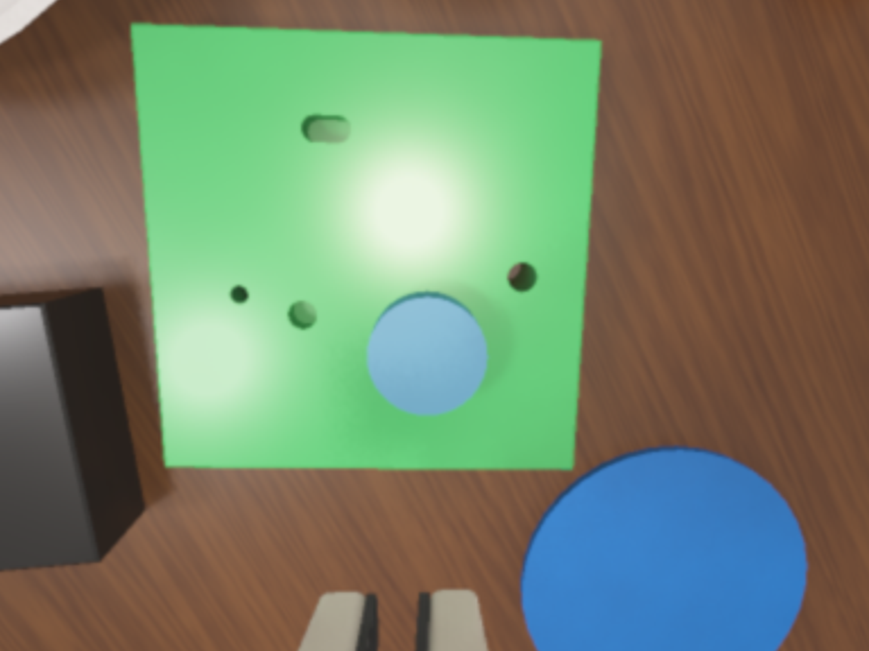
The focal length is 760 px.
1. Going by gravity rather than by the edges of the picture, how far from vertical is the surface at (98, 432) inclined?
Approx. 0°
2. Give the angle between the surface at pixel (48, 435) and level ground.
Approx. 0°
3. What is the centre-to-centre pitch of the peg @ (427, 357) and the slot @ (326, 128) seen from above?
Approx. 5 cm
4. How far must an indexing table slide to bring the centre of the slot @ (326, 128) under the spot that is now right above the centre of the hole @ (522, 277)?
Approx. 5 cm
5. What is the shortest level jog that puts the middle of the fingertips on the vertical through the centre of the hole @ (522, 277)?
Approx. 6 cm
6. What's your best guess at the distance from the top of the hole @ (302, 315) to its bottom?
Approx. 1 cm
